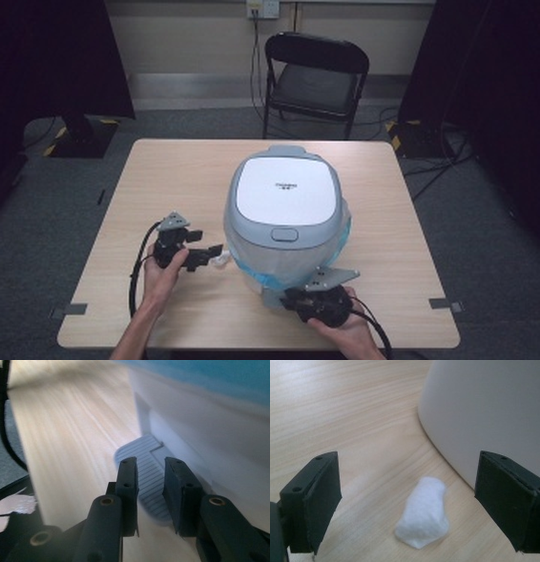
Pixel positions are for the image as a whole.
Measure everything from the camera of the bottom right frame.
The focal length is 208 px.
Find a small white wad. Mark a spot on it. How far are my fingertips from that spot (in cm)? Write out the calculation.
Where the fingertips would meet: at (405, 465), depth ≈ 11.4 cm
Small white wad: at (423, 512), depth ≈ 12.8 cm
Forward = object depth − fingertip depth = 12.8 − 11.4 = 1.4 cm
Right of the fingertips ≈ 1.3 cm
Down from the fingertips ≈ 3.0 cm
Distance = √(forward² + right² + down²) = √(1.4² + 1.3² + 3.0²) = 3.6 cm
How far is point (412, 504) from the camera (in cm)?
13.5
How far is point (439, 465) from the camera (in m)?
0.182
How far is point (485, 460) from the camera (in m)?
0.090
